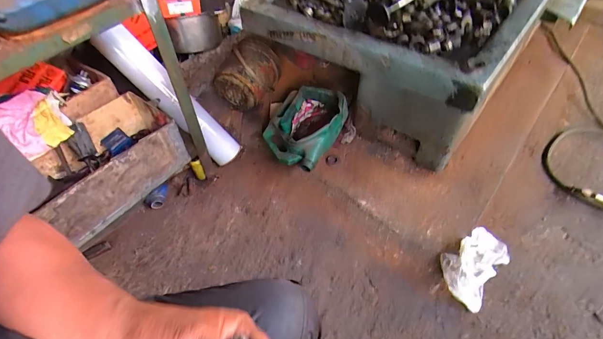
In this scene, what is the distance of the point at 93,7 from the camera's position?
0.584 meters

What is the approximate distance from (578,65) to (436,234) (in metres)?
1.240

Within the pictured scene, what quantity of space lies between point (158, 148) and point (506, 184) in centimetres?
107.3

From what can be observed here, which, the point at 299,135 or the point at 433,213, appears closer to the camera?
the point at 433,213

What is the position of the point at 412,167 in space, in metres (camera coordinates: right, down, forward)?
(0.359, -0.005, 1.051)

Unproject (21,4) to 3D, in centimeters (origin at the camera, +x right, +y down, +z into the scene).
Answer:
(-43.8, -25.8, 49.9)

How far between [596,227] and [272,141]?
100.8 centimetres

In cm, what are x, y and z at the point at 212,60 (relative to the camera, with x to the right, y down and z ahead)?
(-32.8, -40.4, 118.9)

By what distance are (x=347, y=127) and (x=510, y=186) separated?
1.868 feet

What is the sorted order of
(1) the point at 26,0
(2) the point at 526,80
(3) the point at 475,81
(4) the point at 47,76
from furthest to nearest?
(2) the point at 526,80, (4) the point at 47,76, (1) the point at 26,0, (3) the point at 475,81

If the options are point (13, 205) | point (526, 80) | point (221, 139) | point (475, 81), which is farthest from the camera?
point (526, 80)

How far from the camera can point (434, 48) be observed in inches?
16.99

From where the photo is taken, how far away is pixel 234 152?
1.069m

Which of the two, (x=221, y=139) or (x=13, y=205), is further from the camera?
(x=221, y=139)

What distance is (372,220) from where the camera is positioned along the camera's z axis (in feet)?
3.136

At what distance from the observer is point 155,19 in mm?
649

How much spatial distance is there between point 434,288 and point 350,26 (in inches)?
27.60

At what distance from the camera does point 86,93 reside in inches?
32.67

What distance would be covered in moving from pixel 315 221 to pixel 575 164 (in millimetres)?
947

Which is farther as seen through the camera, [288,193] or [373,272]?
[288,193]

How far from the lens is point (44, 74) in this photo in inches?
31.36

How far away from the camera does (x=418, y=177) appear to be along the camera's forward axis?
102.4cm

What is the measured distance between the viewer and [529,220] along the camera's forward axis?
99.9 cm
